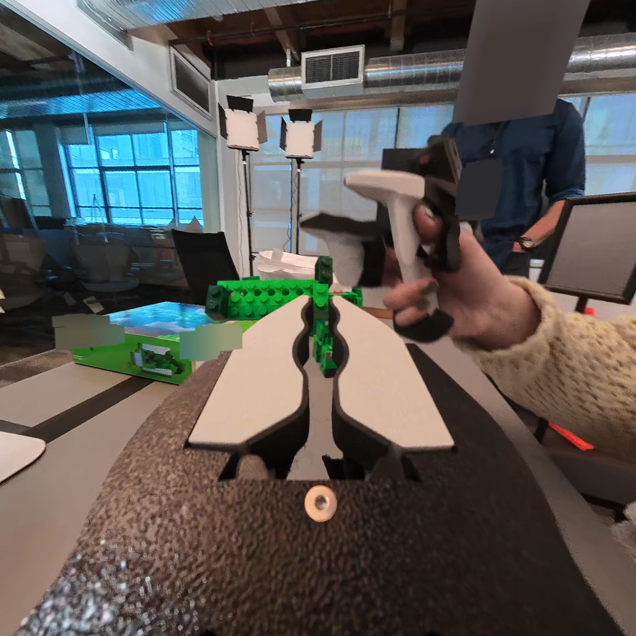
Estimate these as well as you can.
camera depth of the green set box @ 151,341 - 42 centimeters
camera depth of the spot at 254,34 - 286 centimeters
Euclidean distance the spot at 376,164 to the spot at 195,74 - 256 centimeters
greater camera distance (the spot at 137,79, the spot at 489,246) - The spot at 137,79
